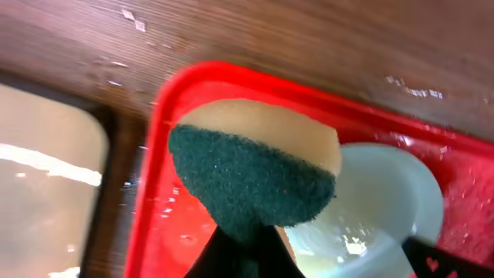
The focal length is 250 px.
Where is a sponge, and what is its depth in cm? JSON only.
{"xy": [256, 154], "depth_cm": 7.3}
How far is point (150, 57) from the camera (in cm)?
19.5
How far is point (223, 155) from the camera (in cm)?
7.4
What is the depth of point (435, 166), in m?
0.244
